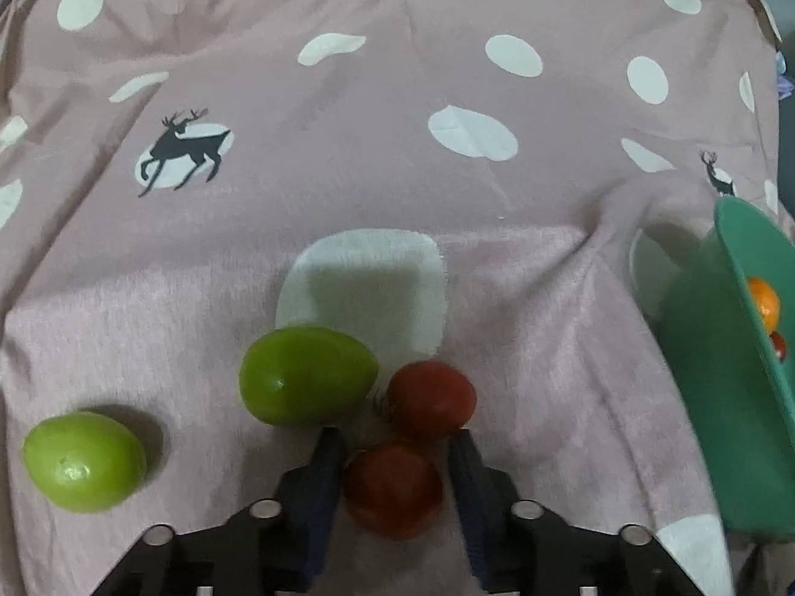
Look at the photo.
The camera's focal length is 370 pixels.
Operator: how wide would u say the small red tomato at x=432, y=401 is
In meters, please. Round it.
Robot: 0.03 meters
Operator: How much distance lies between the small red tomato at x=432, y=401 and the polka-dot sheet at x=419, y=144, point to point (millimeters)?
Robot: 174 millimeters
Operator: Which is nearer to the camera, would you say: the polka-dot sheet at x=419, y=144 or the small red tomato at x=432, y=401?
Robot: the small red tomato
